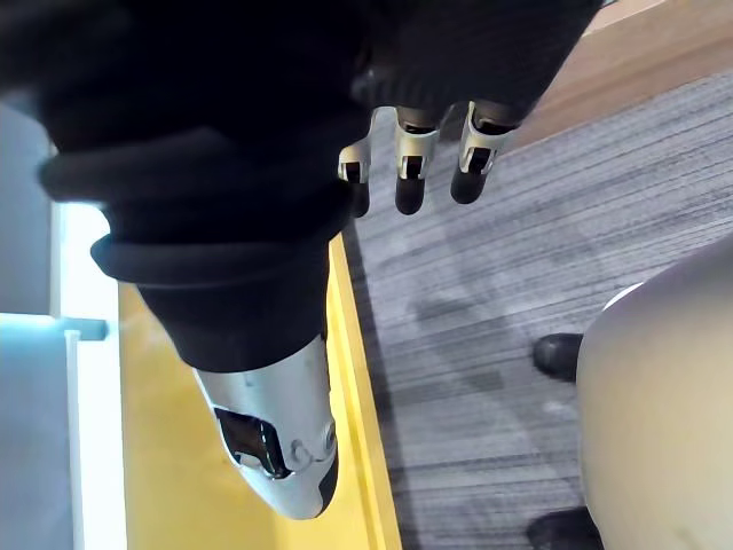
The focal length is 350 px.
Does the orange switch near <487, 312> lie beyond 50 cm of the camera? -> Not in this picture
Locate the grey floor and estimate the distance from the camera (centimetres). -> <503, 299>, 60 cm
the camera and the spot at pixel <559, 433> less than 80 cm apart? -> Yes
